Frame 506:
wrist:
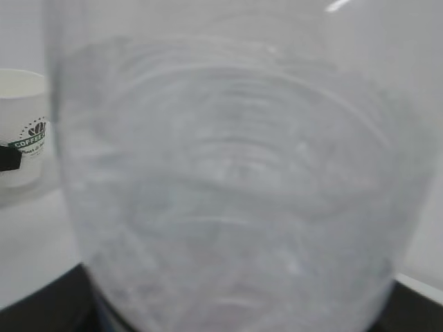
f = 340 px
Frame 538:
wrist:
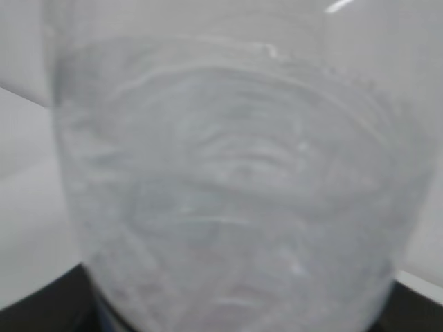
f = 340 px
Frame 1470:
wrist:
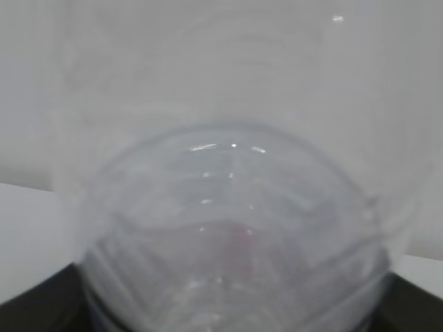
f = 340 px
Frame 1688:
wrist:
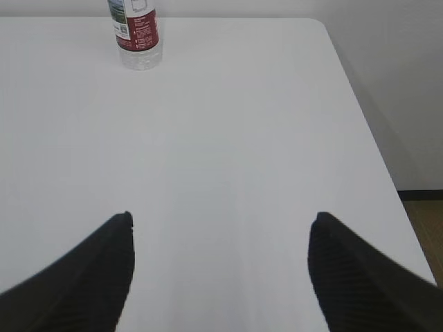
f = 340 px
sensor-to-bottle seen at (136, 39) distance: 46.1 centimeters
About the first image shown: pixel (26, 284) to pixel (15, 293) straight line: 1.2 centimeters
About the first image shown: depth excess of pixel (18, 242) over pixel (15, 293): 5.2 centimeters
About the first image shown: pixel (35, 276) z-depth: 32.2 centimeters
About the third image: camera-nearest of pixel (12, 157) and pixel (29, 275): pixel (29, 275)
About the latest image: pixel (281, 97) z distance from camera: 48.2 centimeters
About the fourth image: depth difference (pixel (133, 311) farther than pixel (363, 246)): 20.5 centimeters
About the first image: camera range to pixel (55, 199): 42.2 centimeters
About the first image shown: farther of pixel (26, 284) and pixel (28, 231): pixel (28, 231)
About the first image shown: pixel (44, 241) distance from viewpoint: 36.1 centimeters
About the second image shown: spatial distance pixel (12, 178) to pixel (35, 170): 2.8 centimeters
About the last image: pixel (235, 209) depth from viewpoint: 36.7 centimeters
